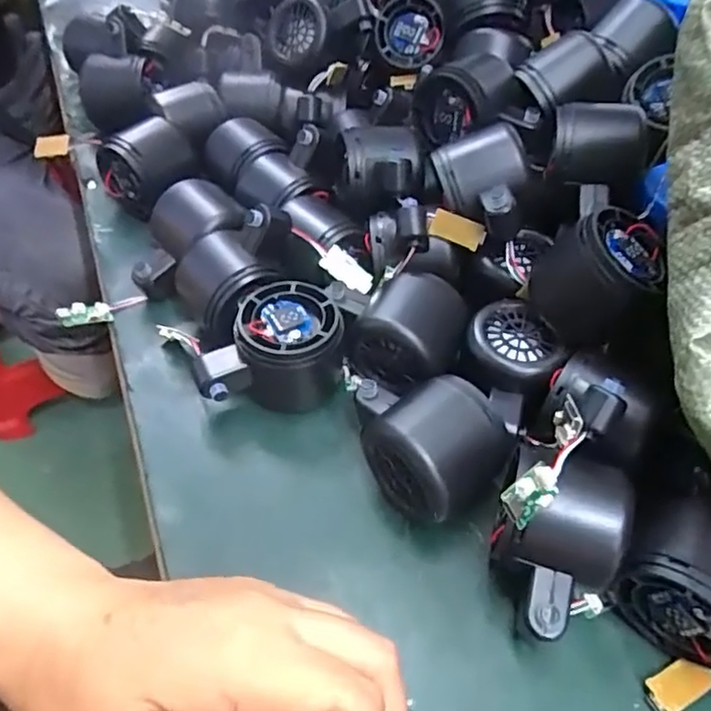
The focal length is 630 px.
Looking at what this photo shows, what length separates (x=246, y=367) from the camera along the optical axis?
13.44 inches

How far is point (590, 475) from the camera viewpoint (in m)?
0.278

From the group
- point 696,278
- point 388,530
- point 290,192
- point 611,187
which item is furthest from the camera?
point 290,192

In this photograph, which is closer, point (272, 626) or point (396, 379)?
point (272, 626)

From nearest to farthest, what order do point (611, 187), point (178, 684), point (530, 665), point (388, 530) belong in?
point (178, 684), point (530, 665), point (388, 530), point (611, 187)

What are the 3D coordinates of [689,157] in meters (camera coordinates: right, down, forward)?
(0.141, -0.083, 0.260)

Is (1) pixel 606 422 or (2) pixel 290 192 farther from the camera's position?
(2) pixel 290 192

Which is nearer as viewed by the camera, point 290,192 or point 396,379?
point 396,379

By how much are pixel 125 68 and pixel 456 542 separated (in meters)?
0.465

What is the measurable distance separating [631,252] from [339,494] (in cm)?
19.4

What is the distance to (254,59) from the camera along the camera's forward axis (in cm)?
52.1

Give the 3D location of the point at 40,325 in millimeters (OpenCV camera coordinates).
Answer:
(-380, -37, 766)

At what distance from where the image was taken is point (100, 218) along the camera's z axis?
0.471 meters

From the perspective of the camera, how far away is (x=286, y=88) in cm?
49.7

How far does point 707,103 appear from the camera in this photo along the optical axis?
247 millimetres

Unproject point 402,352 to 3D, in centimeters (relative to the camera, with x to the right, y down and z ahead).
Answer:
(2.5, -0.2, 33.8)

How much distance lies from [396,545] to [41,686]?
0.170 metres

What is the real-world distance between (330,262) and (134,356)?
0.135 m

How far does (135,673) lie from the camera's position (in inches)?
7.36

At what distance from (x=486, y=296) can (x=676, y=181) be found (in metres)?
0.125

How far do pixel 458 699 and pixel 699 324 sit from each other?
186 mm

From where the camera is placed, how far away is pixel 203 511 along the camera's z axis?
13.08 inches

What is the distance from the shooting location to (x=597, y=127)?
0.362 metres
